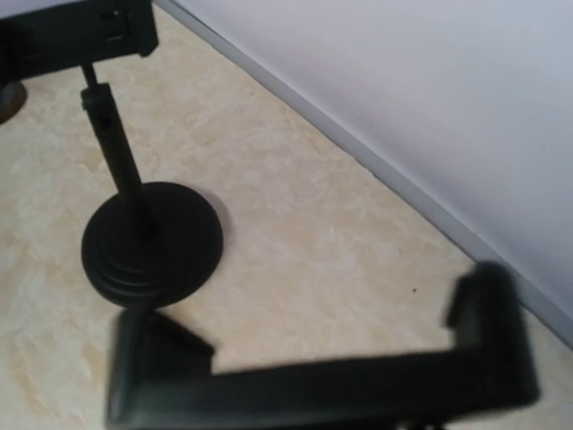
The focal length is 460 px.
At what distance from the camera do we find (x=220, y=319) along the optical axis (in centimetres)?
31.9

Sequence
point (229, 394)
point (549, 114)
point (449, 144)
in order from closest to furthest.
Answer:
point (229, 394) → point (549, 114) → point (449, 144)

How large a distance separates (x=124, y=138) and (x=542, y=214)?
0.29 meters

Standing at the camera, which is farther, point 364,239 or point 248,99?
point 248,99

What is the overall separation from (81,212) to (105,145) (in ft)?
0.47

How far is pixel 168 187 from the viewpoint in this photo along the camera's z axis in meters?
0.37

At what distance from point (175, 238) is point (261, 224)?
7.1 centimetres

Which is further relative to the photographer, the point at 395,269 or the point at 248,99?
the point at 248,99

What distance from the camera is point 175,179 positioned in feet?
1.31

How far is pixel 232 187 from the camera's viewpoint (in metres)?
0.39

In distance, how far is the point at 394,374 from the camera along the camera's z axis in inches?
2.39

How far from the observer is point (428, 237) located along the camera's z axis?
1.186 feet

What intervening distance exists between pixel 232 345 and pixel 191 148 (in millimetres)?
198

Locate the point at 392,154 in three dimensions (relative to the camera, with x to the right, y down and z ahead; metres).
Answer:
(0.104, -0.057, 0.421)

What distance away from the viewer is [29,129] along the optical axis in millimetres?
444

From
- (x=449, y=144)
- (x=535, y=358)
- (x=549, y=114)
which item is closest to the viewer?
(x=549, y=114)

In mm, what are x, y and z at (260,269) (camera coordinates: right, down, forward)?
(-16, 40, 344)

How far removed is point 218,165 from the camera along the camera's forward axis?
1.344 ft

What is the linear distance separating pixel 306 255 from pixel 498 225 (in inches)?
6.27

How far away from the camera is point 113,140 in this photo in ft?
0.84

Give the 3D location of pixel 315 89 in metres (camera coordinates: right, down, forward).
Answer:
(0.035, -0.133, 0.469)

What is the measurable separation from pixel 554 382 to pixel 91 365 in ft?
1.07

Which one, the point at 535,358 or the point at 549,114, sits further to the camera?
the point at 535,358
